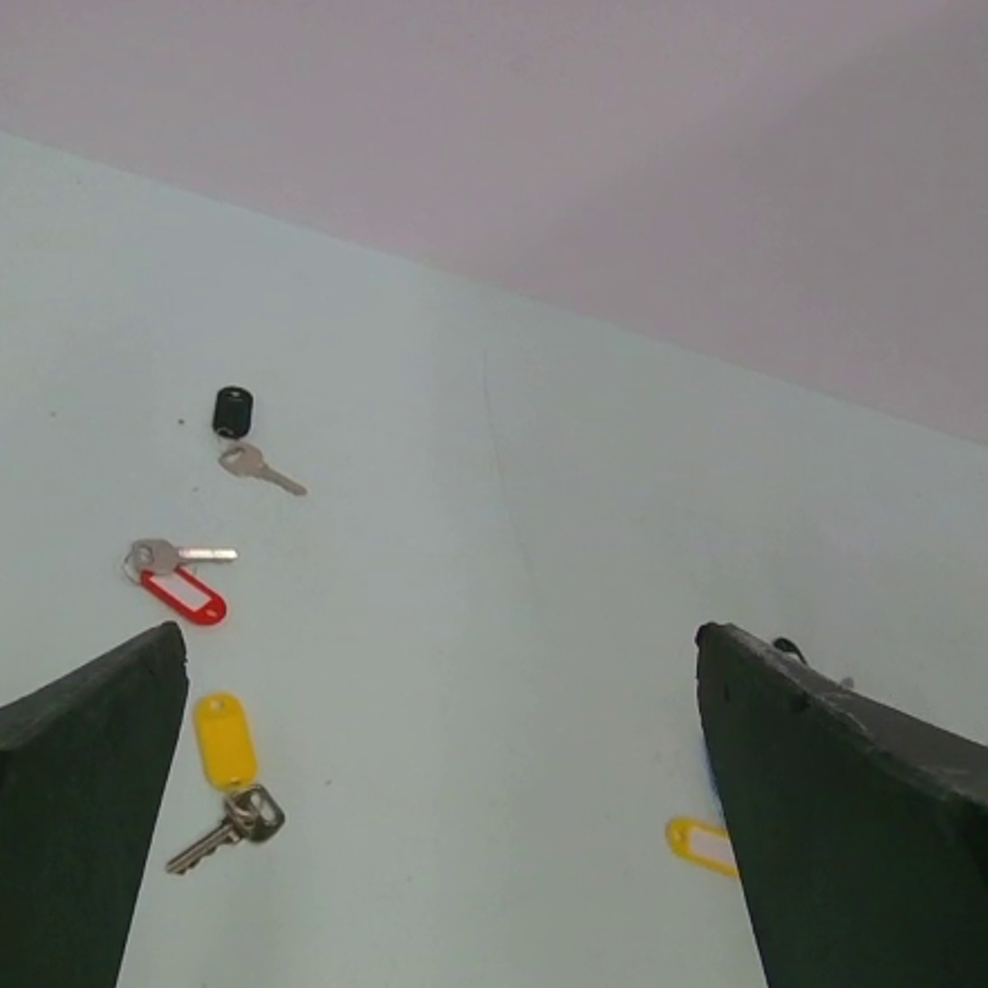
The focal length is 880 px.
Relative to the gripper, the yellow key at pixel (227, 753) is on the left.
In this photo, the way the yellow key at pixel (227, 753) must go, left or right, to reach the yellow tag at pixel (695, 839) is right.
